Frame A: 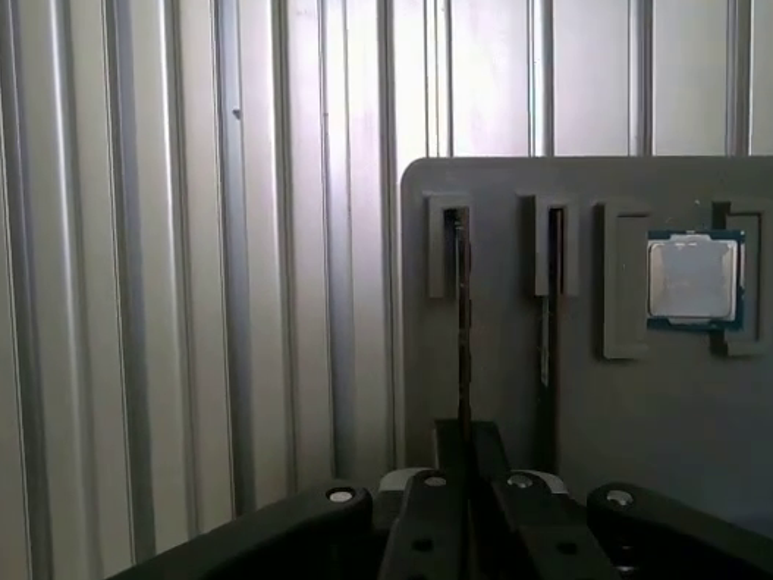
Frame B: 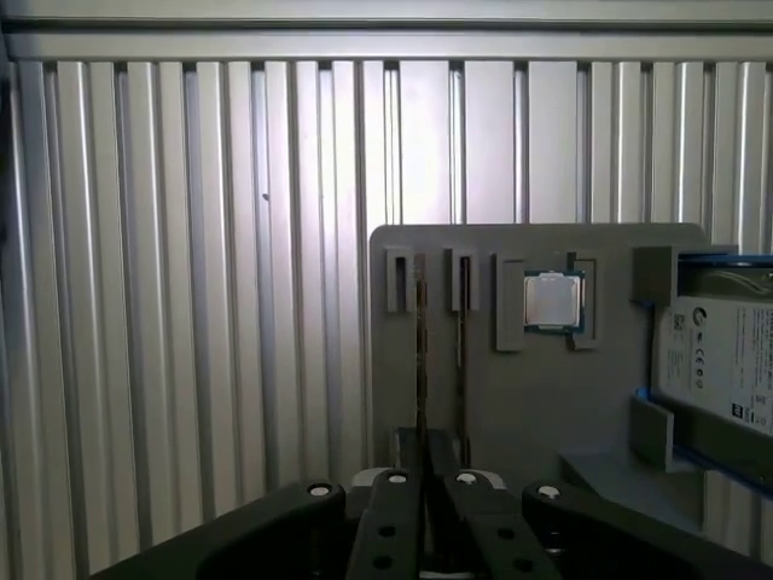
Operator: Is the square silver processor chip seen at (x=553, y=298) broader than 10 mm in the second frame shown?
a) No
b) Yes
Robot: b)
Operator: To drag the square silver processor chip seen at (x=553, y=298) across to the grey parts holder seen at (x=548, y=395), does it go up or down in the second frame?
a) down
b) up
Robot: a)
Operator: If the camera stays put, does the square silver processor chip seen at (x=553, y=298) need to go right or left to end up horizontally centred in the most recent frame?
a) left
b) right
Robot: a)
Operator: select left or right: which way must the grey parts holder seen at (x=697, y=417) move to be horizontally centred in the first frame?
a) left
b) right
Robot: a)
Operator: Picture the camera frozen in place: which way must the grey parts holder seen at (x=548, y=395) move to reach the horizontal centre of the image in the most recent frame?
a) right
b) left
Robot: b)
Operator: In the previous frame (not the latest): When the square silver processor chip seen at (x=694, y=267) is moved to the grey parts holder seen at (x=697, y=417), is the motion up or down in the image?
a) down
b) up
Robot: a)
